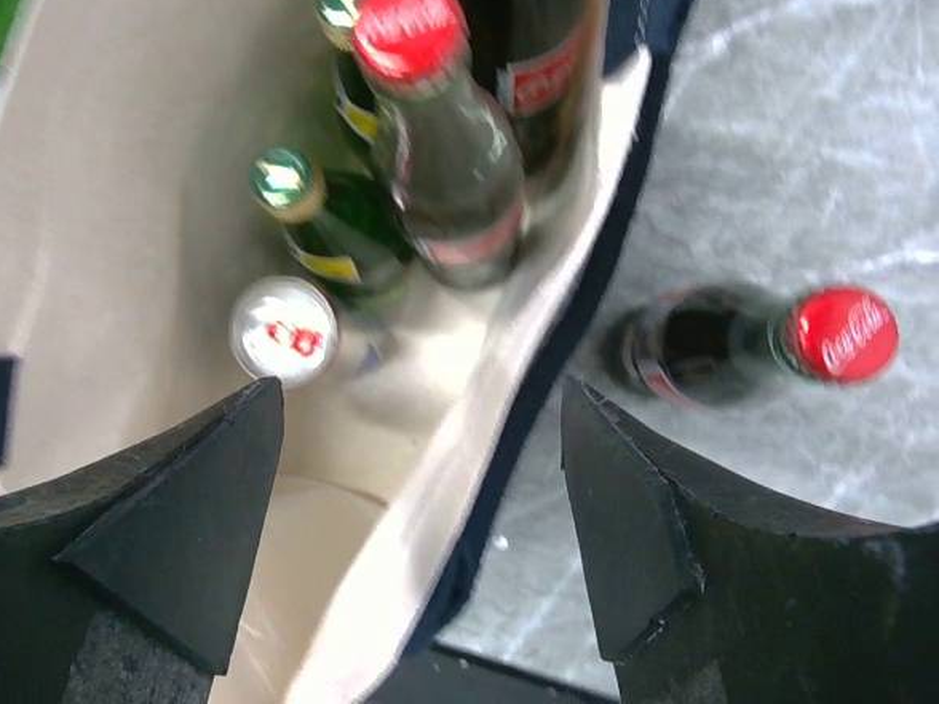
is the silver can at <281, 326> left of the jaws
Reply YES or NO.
YES
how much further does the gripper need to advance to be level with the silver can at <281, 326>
10.5 centimetres
